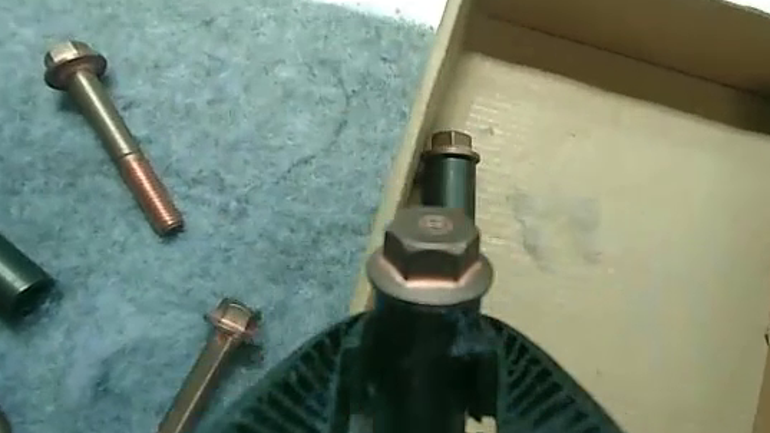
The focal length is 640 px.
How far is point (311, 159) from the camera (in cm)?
23.6
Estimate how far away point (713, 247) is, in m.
0.244
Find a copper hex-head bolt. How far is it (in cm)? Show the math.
Pixel: (76, 68)
Opposite edges: (56, 44), (180, 213)
Apparent span = √((180 - 56)² + (213 - 44)²) = 210 px
True span ≈ 7.0 cm
Distance = focal length · true span / apparent span = 640 · 7.0 / 210 = 21.3 cm
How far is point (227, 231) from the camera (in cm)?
22.6
